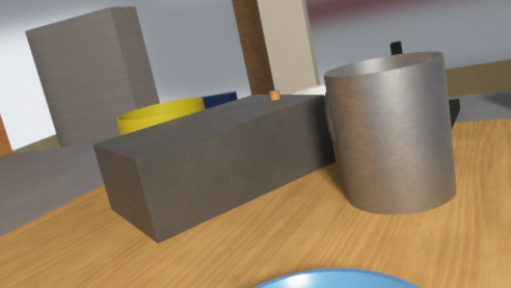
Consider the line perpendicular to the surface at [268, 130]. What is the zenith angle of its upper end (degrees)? 90°.
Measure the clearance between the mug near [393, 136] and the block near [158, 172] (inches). 1.3 inches.
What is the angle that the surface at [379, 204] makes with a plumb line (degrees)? 2°.
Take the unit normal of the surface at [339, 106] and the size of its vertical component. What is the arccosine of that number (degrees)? 89°.
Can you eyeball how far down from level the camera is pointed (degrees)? 14°.
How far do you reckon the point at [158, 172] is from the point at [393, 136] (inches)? 6.9 inches.
